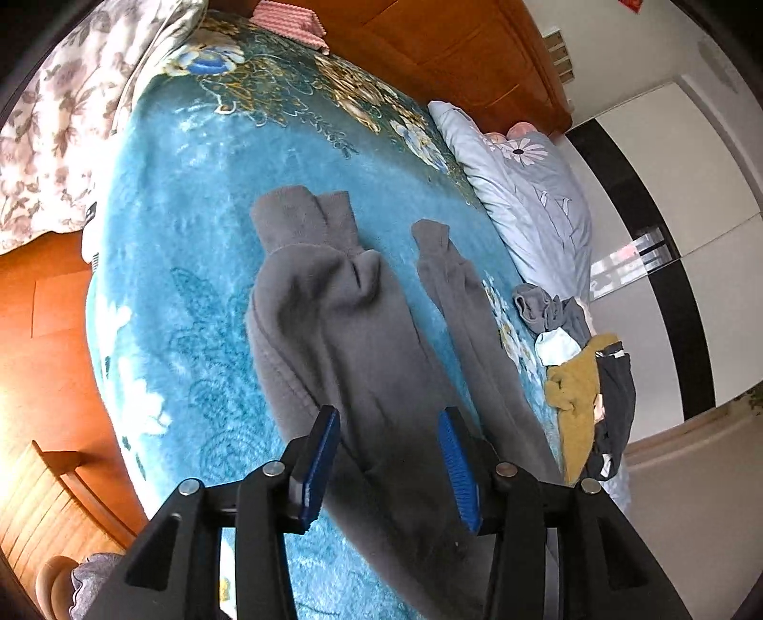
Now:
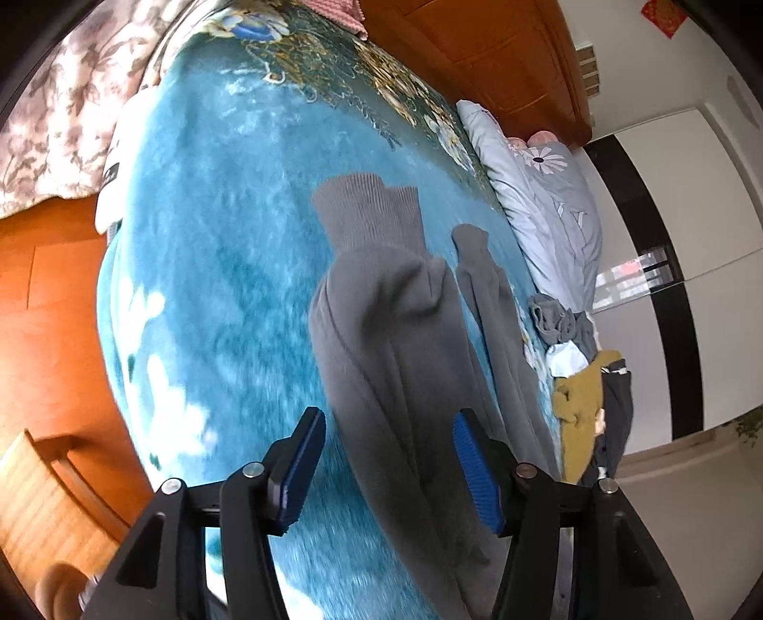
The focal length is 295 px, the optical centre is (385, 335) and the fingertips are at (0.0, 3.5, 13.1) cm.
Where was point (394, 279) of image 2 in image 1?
[311, 273]
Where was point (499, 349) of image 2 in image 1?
[463, 340]
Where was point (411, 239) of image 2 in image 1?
[340, 239]
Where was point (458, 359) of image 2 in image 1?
[407, 349]
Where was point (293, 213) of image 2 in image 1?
[237, 230]
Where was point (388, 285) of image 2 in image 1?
[304, 279]
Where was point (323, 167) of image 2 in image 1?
[268, 185]
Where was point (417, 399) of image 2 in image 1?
[358, 388]
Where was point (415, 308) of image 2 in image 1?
[343, 299]
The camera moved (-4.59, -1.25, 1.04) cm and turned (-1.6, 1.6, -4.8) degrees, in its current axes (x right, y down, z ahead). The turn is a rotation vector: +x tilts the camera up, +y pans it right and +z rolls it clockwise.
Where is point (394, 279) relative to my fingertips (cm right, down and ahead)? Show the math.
In image 1: (311, 273)
Lens distortion: small
Without the rotation = (311, 273) rotated by (1.6, -1.6, 4.8) degrees = (308, 257)
Shift in x = 308 - 394 = -86 px
Pixels from centre = 308 - 385 = -77 px
Depth = (focal length * move right - pixels from centre * move ahead) / shift = (295 * (-4.59) - (-77) * 1.04) / (-86) = (-1354.05 - (-80.08)) / (-86) = -1273.97 / (-86) = 14.8 cm
Right of the camera = (x - centre x) * depth / focal length = (394 - 385) * 14.8 / 295 = 0.5 cm
Down from the camera = (y - centre y) * depth / focal length = (279 - 335) * 14.8 / 295 = -2.8 cm
From the fingertips = (right, down, depth) - fingertips = (0.5, -2.8, 14.8) - (0.0, 3.5, 13.1) = (0.5, -6.3, 1.7) cm
Between the fingers? no
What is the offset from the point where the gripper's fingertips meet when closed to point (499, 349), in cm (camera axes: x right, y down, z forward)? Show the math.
In image 1: (463, 340)
Lens distortion: too large to triangulate
Estimated depth: about 30.1 cm
Right of the camera: about 12.3 cm
Down from the camera: about 1.5 cm
From the fingertips = (right, down, depth) - fingertips = (12.3, 1.5, 30.1) - (0.0, 3.5, 13.1) = (12.3, -2.0, 17.0) cm
Between the fingers? no
